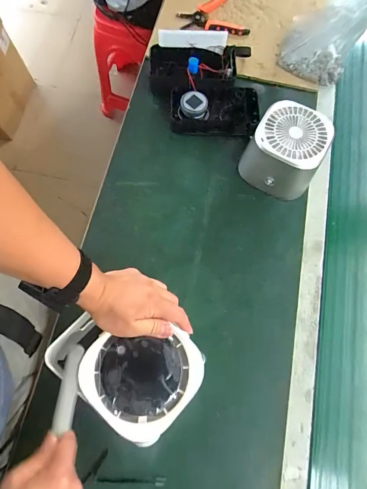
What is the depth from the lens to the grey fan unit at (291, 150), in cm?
58.4
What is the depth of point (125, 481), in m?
0.457
